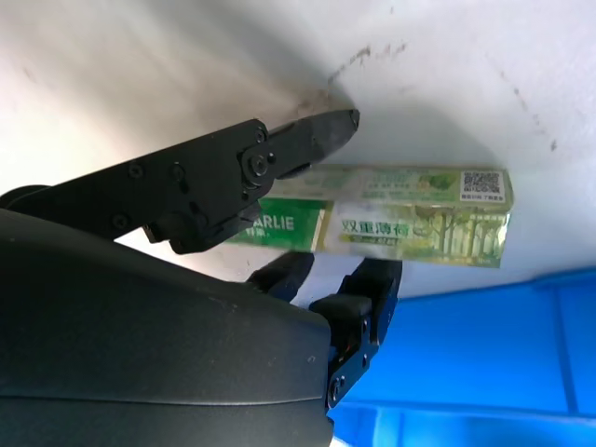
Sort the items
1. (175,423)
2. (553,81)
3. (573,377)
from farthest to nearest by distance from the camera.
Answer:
(573,377) > (553,81) > (175,423)

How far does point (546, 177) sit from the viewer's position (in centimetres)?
15.4

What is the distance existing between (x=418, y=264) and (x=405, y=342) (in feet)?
0.159

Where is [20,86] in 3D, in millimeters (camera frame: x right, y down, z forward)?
(-152, -74, 194)

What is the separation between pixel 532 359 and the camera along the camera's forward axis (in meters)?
0.175

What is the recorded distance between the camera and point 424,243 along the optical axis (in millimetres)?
140

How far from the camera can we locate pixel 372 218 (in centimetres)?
14.7

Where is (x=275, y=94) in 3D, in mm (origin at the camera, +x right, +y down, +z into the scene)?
(-13, -56, 156)

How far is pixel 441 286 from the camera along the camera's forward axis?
0.742 ft

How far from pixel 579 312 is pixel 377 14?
0.167 meters

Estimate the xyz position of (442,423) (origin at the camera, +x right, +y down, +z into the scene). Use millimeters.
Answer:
(120, 174, 317)

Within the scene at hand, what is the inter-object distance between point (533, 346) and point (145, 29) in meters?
0.230

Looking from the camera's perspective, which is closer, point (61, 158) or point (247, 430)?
point (247, 430)

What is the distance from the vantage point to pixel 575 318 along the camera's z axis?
0.177 meters

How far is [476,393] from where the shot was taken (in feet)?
0.588

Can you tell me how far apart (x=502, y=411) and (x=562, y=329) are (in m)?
0.050

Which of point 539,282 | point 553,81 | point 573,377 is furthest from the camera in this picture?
point 539,282

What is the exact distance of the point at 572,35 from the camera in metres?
0.116

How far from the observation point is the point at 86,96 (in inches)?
7.33

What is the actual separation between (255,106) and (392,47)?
6.3cm

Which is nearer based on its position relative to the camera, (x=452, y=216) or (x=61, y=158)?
(x=452, y=216)

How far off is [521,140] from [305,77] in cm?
9.0

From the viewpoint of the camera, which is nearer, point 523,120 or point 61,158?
point 523,120
